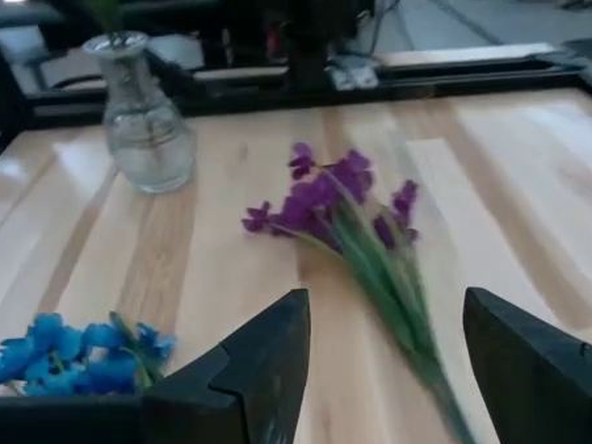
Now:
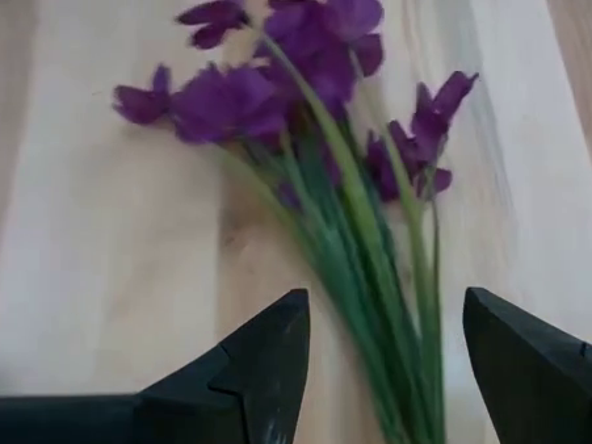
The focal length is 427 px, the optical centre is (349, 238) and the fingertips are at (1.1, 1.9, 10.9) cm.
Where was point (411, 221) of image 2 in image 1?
[404, 257]
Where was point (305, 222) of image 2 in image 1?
[347, 251]
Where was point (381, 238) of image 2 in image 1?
[392, 264]
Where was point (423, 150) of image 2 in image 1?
[401, 219]
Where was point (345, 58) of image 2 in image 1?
[356, 180]
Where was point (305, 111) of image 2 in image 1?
[341, 200]
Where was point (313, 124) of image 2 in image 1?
[346, 207]
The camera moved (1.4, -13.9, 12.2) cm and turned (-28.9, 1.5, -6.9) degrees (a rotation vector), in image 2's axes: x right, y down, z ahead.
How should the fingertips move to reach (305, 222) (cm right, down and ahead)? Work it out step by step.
Same point in image 1: (347, 251)
Lens distortion: small
With the camera's turn undone = (347, 251) rotated by (28.9, -1.5, 6.9) degrees = (347, 18)
Shift in y = 18 - 222 = -204 px
Pixels from centre = 18 - 238 = -220 px
Depth = (focal length * move down - pixels from centre * move ahead) / shift = (427 * (-13.9) - (-220) * 12.2) / (-204) = (-5935.3 - (-2684)) / (-204) = -3251.3 / (-204) = 15.9 cm
Right of the camera = (x - centre x) * depth / focal length = (305 - 349) * 15.9 / 427 = -1.6 cm
Down from the camera = (y - centre y) * depth / focal length = (222 - 238) * 15.9 / 427 = -0.6 cm
From the fingertips = (right, down, depth) - fingertips = (-1.6, -0.6, 15.9) - (1.1, 1.9, 10.9) = (-2.7, -2.5, 5.0) cm
Between the fingers? no
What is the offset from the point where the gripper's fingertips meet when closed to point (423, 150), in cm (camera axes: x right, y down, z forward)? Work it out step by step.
Same point in image 1: (401, 219)
Lens distortion: small
With the camera's turn undone = (401, 219) rotated by (28.9, -1.5, 6.9) degrees = (414, -15)
Shift in y = -15 - 150 = -165 px
Pixels from centre = -15 - 238 = -253 px
Depth = (focal length * move down - pixels from centre * move ahead) / shift = (427 * (-13.9) - (-253) * 12.2) / (-165) = (-5935.3 - (-3086.6)) / (-165) = -2848.7 / (-165) = 17.3 cm
Right of the camera = (x - centre x) * depth / focal length = (423 - 349) * 17.3 / 427 = 3.0 cm
Down from the camera = (y - centre y) * depth / focal length = (150 - 238) * 17.3 / 427 = -3.6 cm
From the fingertips = (right, down, depth) - fingertips = (3.0, -3.6, 17.3) - (1.1, 1.9, 10.9) = (1.9, -5.5, 6.4) cm
Between the fingers? no
